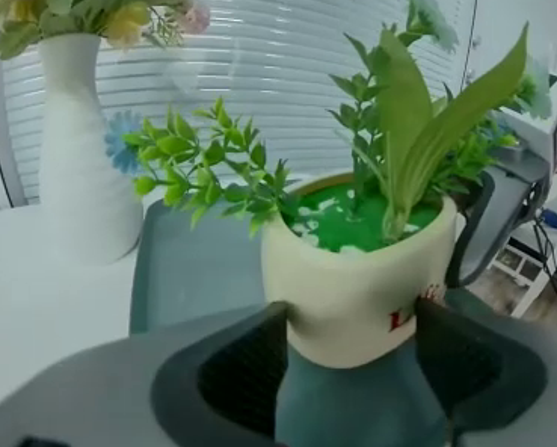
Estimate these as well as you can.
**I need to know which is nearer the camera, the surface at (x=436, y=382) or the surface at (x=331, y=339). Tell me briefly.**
The nearer one is the surface at (x=436, y=382).

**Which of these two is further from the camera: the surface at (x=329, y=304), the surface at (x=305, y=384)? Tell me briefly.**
The more distant is the surface at (x=305, y=384).

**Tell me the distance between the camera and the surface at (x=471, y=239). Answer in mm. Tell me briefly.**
I'd say 93 millimeters.

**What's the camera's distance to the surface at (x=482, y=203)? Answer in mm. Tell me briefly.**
98 millimeters from the camera.

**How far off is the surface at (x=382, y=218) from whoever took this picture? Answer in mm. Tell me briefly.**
95 millimeters from the camera.

